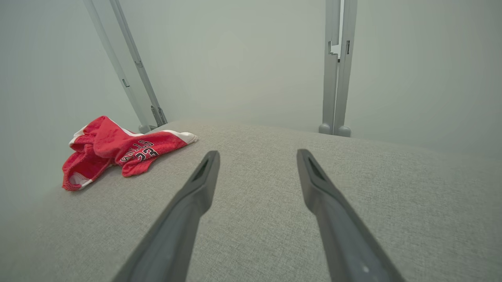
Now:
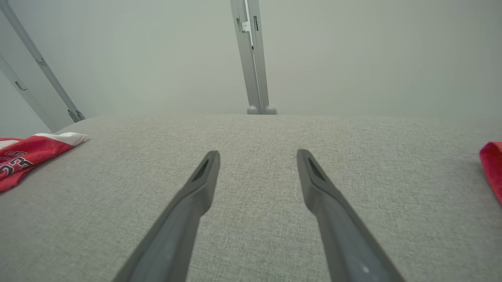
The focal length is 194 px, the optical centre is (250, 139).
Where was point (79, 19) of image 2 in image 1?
[179, 32]
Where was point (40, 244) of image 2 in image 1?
hidden
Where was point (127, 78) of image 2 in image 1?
[209, 85]
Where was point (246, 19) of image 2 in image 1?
[337, 43]
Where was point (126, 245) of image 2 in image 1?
[270, 243]
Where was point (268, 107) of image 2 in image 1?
[342, 127]
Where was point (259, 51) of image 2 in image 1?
[345, 74]
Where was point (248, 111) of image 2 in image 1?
[319, 128]
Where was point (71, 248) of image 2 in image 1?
[219, 236]
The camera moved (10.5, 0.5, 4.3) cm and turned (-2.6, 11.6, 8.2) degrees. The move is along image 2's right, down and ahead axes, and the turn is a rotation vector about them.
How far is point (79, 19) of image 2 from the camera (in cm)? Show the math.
Same point in image 1: (179, 32)
Lens distortion: too large to triangulate
Depth ≈ 68.7 cm
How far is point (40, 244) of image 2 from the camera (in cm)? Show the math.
Same point in image 1: hidden, so can't triangulate
Depth ≈ 18.3 cm
